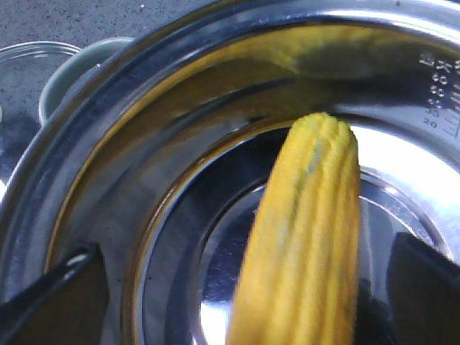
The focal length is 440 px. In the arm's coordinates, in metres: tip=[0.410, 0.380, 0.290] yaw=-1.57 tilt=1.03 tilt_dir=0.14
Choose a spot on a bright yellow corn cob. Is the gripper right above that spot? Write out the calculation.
Bright yellow corn cob: at (295, 295)
Spot straight below the gripper: (259, 295)
Error right in the image ≈ 0.010 m
Error up in the image ≈ -0.001 m
Image right, in the arm's axes = (cos(yaw), sin(yaw)) = (cos(-1.57), sin(-1.57)) = (0.001, -1.000)
Image up, in the arm's axes = (-sin(yaw), cos(yaw)) = (1.000, 0.001)
Move = error right · image right + error up · image up = 0.010 · (0.001, -1.000) + (-0.001) · (1.000, 0.001) = (-0.001, -0.010) m
New position = tip + move = (0.410, 0.380) + (-0.001, -0.010) = (0.409, 0.370) m
Distance to move = √((-0.001)² + (-0.010)²) = 0.010 m
Lined up (within 0.02 m)? 0.010 < 0.02, so yes
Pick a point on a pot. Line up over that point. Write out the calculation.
Pot: at (150, 166)
Spot straight below the gripper: (259, 295)
Error right in the image ≈ -0.060 m
Error up in the image ≈ 0.083 m
Image right, in the arm's axes = (cos(yaw), sin(yaw)) = (cos(-1.57), sin(-1.57)) = (0.001, -1.000)
Image up, in the arm's axes = (-sin(yaw), cos(yaw)) = (1.000, 0.001)
Move = error right · image right + error up · image up = -0.060 · (0.001, -1.000) + 0.083 · (1.000, 0.001) = (0.083, 0.060) m
New position = tip + move = (0.410, 0.380) + (0.083, 0.060) = (0.493, 0.440) m
Distance to move = √(0.083² + 0.060²) = 0.102 m
Lined up to begin with (within 0.02 m)? 0.102 ≥ 0.02, so no
